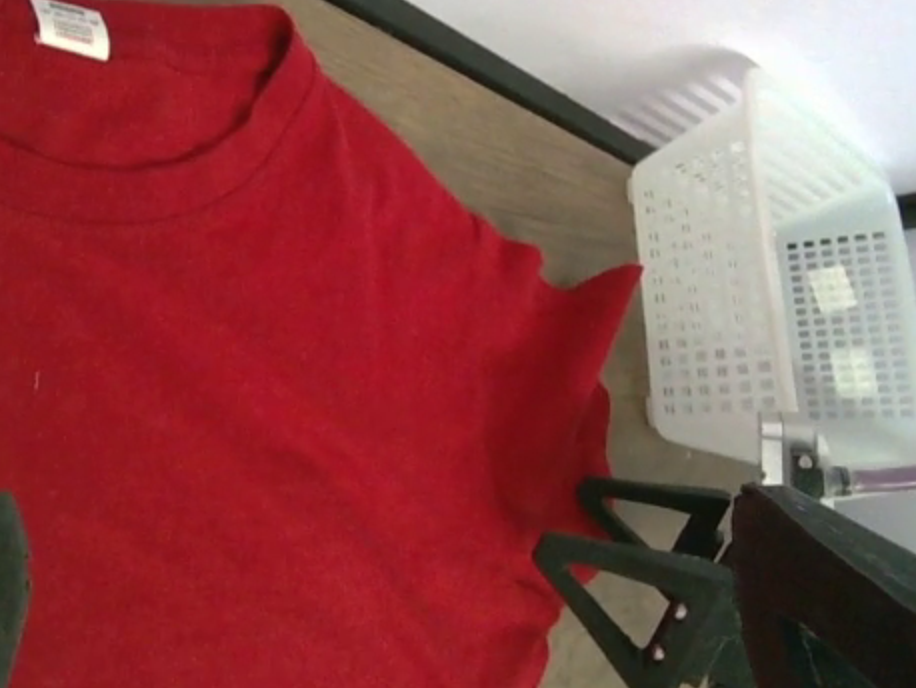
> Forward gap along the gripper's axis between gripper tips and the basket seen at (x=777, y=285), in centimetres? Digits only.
32.7
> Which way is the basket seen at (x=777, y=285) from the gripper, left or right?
right
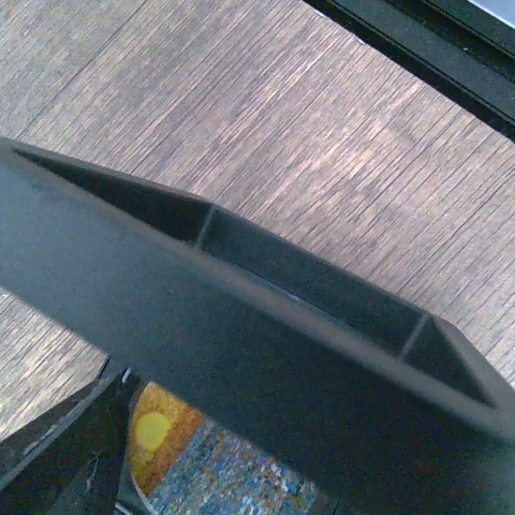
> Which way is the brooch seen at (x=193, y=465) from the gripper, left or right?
left
